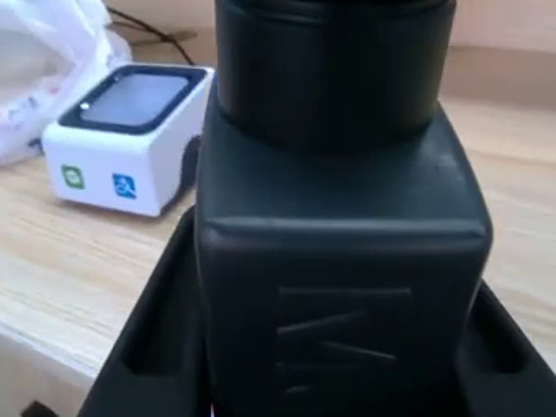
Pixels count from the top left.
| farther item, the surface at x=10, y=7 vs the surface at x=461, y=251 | The surface at x=10, y=7 |
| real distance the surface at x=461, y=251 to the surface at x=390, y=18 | 0.028 metres |
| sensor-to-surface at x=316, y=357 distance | 0.074 metres |
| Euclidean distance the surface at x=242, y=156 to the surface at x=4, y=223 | 0.364 metres |
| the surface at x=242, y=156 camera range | 0.072 metres |
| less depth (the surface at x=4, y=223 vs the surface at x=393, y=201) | The surface at x=393, y=201 |
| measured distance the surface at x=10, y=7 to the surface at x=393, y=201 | 0.633 metres |
